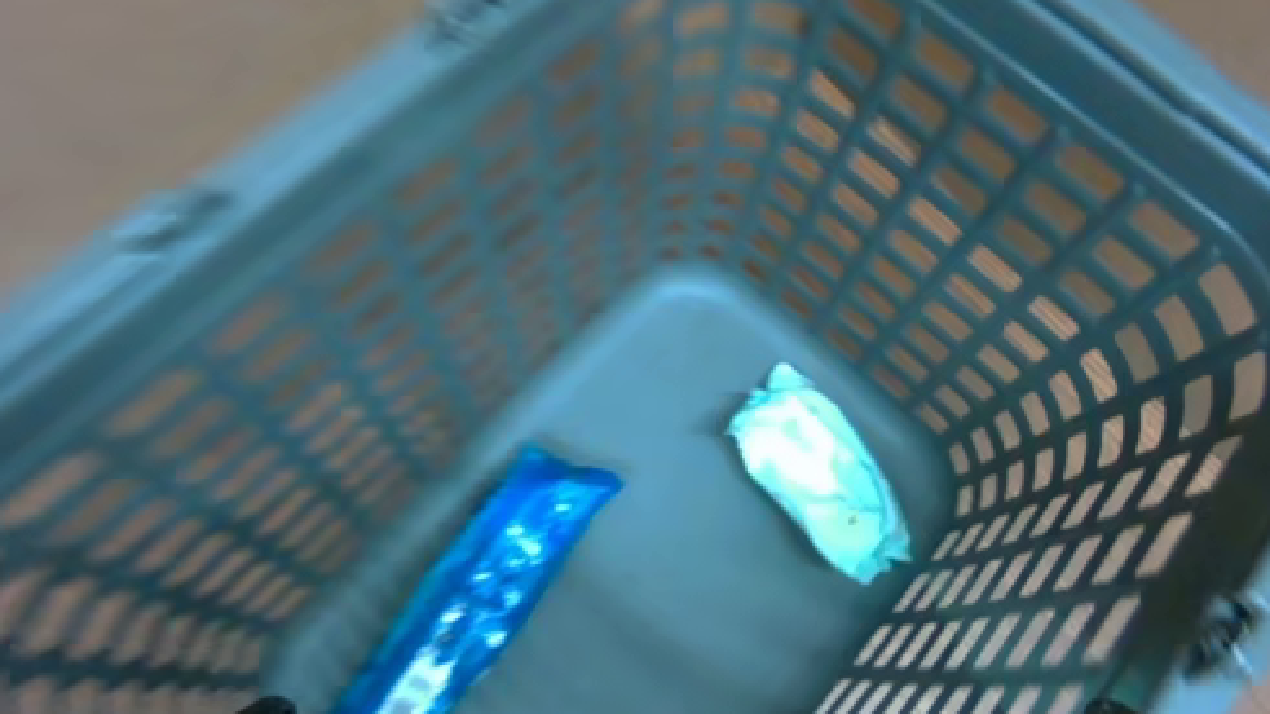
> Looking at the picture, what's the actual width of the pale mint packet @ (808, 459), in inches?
I'd estimate 2.2 inches.
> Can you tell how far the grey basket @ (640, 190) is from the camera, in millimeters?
The camera is 390 millimeters from the grey basket @ (640, 190).
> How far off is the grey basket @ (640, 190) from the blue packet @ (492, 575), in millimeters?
Just about 198 millimeters.
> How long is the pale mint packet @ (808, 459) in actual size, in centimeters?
Looks like 12.4 centimeters.
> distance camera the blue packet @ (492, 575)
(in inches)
About 16.3 inches from the camera.
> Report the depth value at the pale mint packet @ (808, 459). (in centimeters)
Its depth is about 45.3 centimeters.
